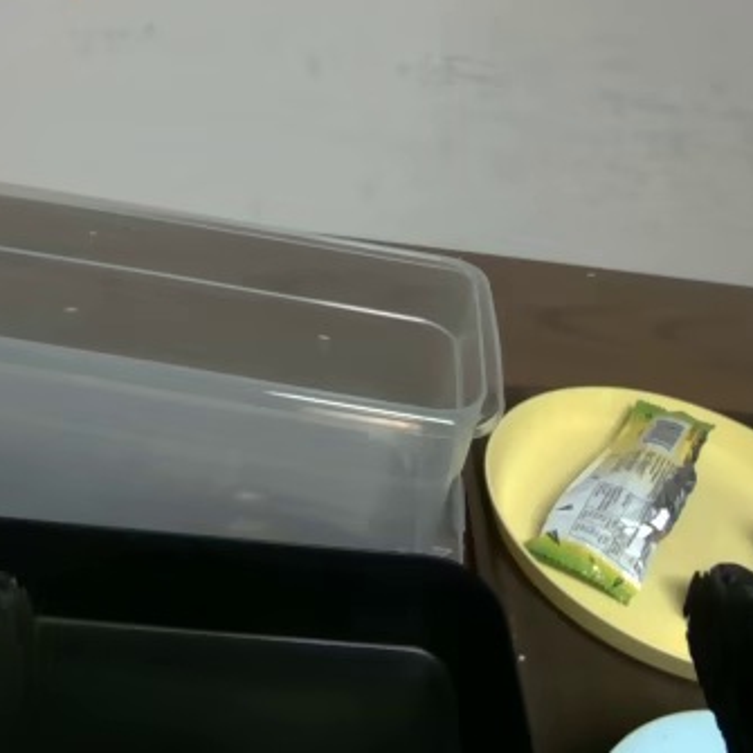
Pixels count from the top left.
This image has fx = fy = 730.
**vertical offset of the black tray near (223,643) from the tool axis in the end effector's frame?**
The gripper should go 14.3 centimetres down.

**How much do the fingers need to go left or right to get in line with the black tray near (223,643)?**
4.9 centimetres to the left, approximately.

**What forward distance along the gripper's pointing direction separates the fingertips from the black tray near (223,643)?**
Close to 12.2 centimetres.

